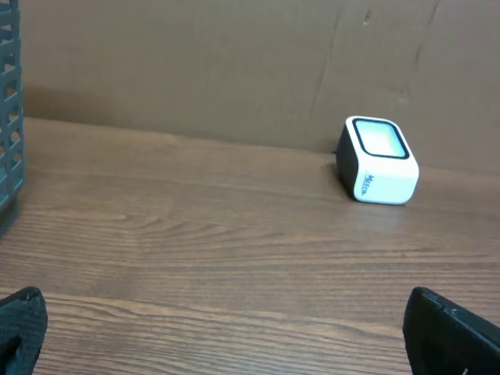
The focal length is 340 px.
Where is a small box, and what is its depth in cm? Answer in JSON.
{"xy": [378, 169], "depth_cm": 46.7}
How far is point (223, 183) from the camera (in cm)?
48.9
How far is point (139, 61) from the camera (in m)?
0.570
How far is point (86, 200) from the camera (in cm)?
41.5
